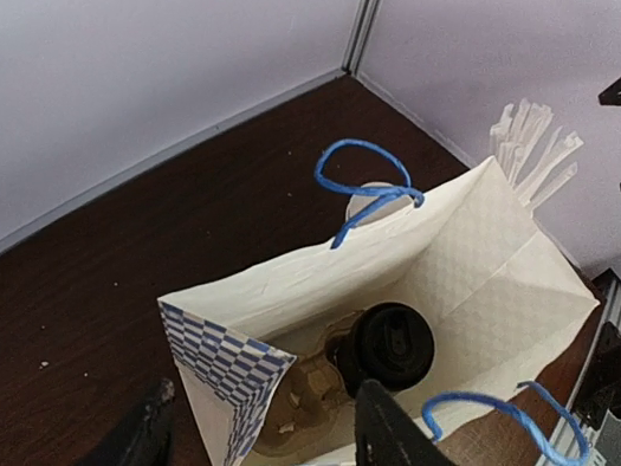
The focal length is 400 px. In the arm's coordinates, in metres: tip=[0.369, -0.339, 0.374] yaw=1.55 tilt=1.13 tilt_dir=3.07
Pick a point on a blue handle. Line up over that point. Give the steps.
Blue handle: at (387, 194)
Going straight down, the gripper lands at: (229, 457)
Gap right in the image ~ 0.072 m
Gap up in the image ~ 0.117 m
Image right, in the arm's axes = (cos(yaw), sin(yaw)) = (cos(1.55), sin(1.55)) = (0.021, 1.000)
Image up, in the arm's axes = (-sin(yaw), cos(yaw)) = (-1.000, 0.021)
Move = gap right * image right + gap up * image up = 0.072 * (0.021, 1.000) + 0.117 * (-1.000, 0.021) = (-0.115, 0.074) m
Goal = tip + move = (0.369, -0.339) + (-0.115, 0.074) = (0.254, -0.265) m
Distance to move = sqrt((-0.115)**2 + 0.074**2) = 0.137 m
Already lined up (within 0.02 m)? 0.137 >= 0.02, so no
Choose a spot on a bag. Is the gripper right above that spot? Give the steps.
Bag: at (466, 258)
Going straight down, the gripper lands at: (229, 457)
Gap right in the image ~ 0.205 m
Gap up in the image ~ 0.152 m
Image right, in the arm's axes = (cos(yaw), sin(yaw)) = (cos(1.55), sin(1.55)) = (0.021, 1.000)
Image up, in the arm's axes = (-sin(yaw), cos(yaw)) = (-1.000, 0.021)
Move = gap right * image right + gap up * image up = 0.205 * (0.021, 1.000) + 0.152 * (-1.000, 0.021) = (-0.148, 0.208) m
Goal = tip + move = (0.369, -0.339) + (-0.148, 0.208) = (0.221, -0.131) m
Distance to move = sqrt((-0.148)**2 + 0.208**2) = 0.255 m
Lined up (within 0.02 m)? 0.255 >= 0.02, so no
